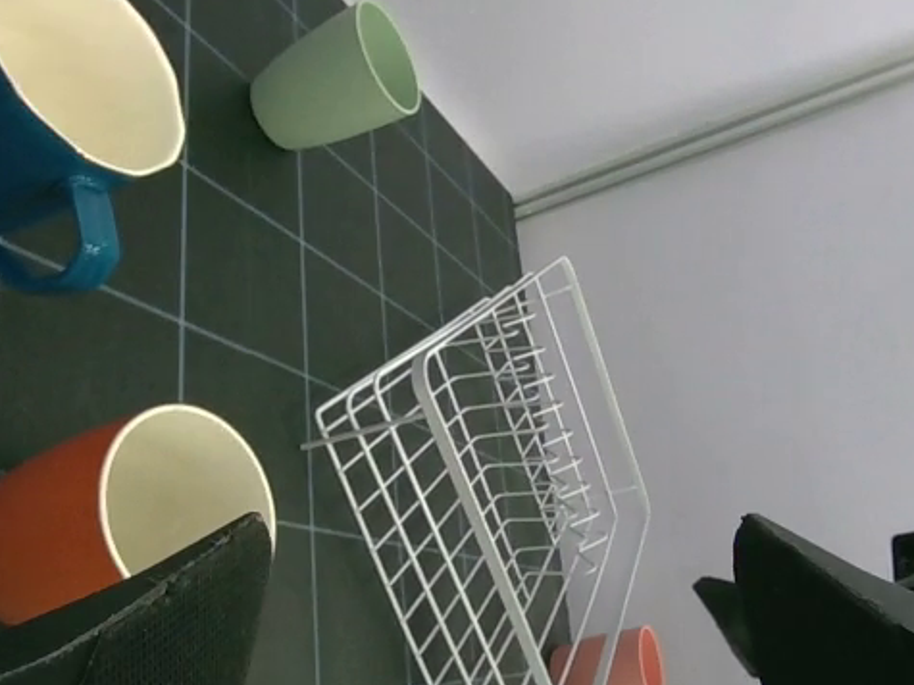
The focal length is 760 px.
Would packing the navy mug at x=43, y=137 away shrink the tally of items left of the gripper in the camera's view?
yes
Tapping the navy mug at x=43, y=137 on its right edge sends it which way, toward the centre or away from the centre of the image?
away from the centre
